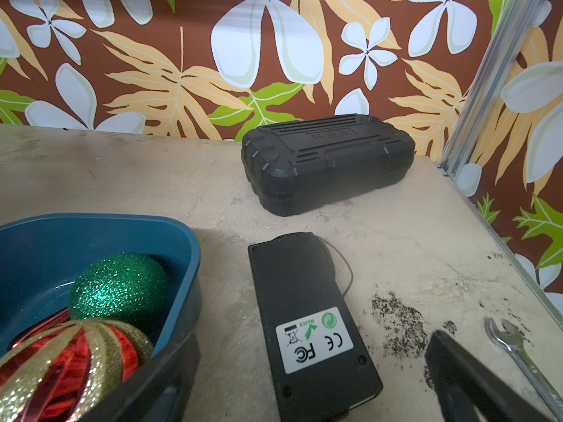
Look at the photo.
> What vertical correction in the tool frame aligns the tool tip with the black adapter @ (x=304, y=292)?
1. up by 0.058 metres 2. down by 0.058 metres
2. down by 0.058 metres
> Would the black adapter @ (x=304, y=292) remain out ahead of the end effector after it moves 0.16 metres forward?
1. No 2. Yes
1. No
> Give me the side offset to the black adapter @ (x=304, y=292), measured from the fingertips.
Left by 0.007 metres
